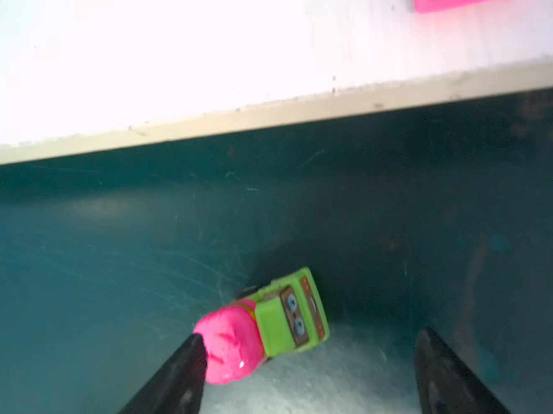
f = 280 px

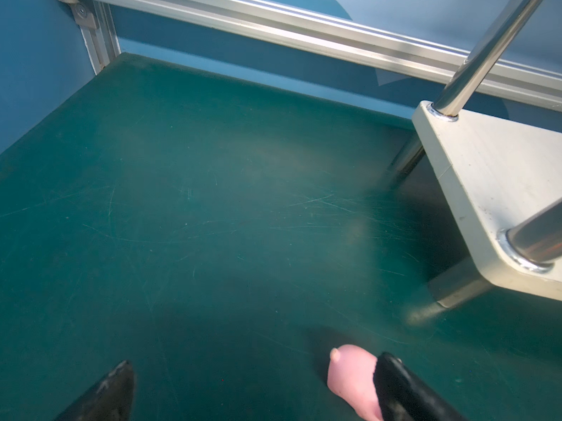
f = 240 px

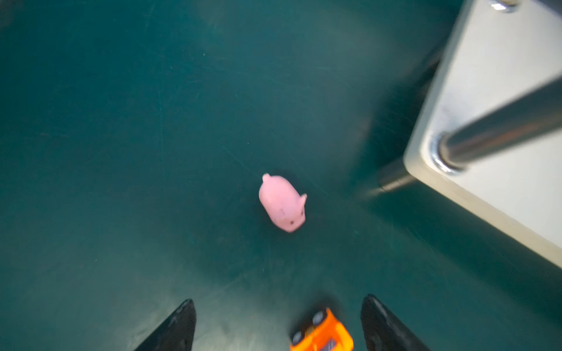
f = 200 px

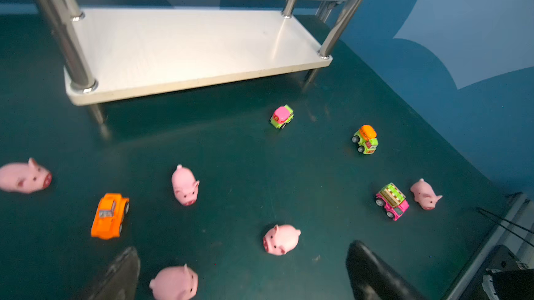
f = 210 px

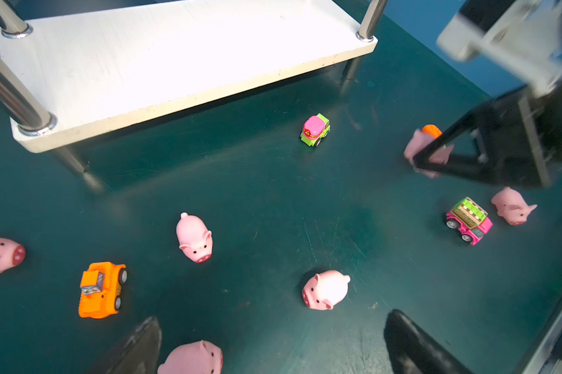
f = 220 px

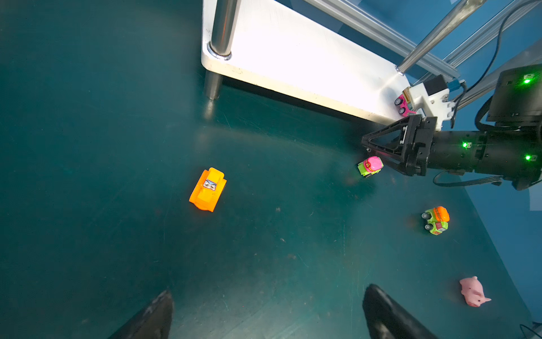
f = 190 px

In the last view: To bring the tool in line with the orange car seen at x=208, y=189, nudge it left.
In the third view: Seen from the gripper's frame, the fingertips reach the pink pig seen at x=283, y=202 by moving 0.7 centimetres to the right, 1.2 centimetres up and 7.6 centimetres forward.
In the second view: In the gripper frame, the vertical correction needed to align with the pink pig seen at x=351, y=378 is 3.9 centimetres down.
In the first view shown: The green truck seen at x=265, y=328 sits 2.1 centimetres from the gripper's fingertips.
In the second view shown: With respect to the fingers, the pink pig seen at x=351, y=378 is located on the right.
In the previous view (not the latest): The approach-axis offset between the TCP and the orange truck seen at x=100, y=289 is 8.1 centimetres.
